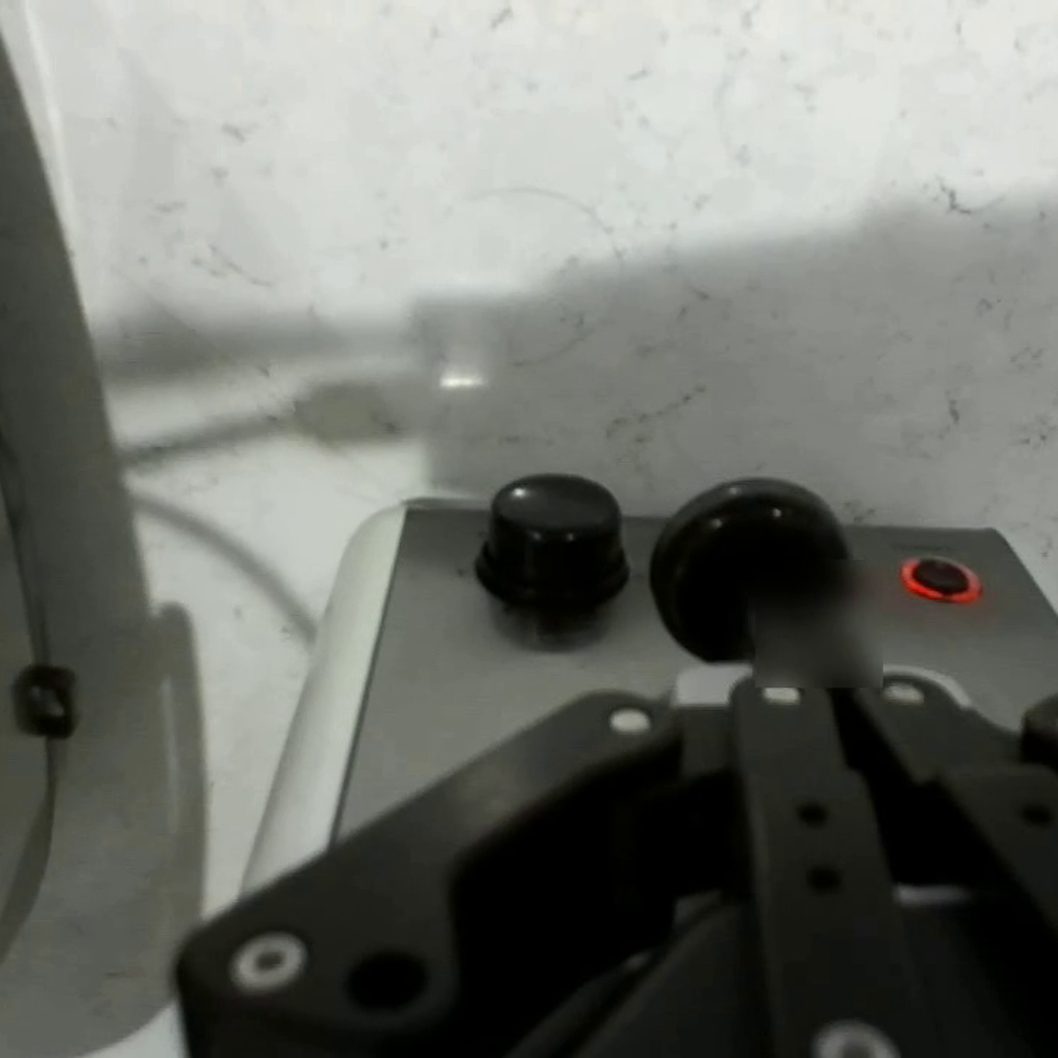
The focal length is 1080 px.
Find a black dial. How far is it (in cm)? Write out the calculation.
Position in the image: (554, 544)
Edge pixels: (541, 614), (573, 476)
Span in pixels = sqrt((573 - 541)**2 + (614 - 476)**2) = 142 px
Actual span ~ 2.8 cm
Distance from the camera = focal length * actual span / span in pixels = 1080 * 2.8 / 142 = 21.3 cm
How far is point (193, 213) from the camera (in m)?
0.222
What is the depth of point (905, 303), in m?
0.237
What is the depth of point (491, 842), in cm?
9.9
